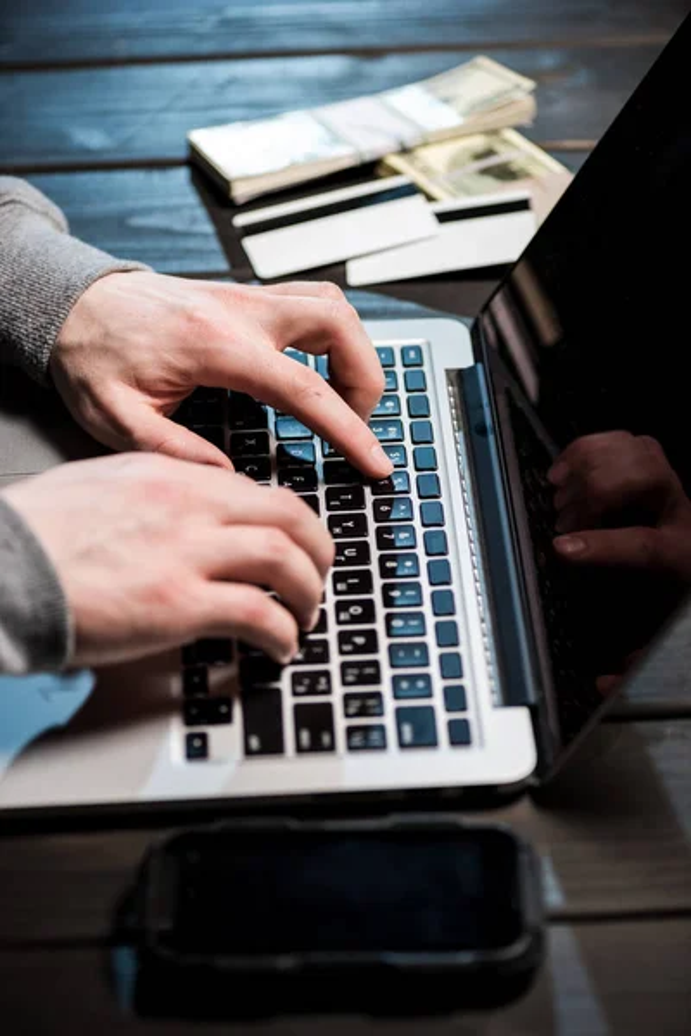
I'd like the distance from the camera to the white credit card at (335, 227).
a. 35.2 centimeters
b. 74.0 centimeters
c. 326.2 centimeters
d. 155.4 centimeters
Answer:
b. 74.0 centimeters
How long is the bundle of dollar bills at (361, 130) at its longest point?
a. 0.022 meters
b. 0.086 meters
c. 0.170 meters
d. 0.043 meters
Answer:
c. 0.170 meters
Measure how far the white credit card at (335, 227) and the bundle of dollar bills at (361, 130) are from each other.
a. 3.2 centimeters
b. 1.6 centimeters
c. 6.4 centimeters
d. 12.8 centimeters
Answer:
c. 6.4 centimeters
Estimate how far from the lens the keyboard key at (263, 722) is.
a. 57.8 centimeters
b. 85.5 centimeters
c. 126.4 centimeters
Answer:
a. 57.8 centimeters
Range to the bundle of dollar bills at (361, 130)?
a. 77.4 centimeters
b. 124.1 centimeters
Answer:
a. 77.4 centimeters
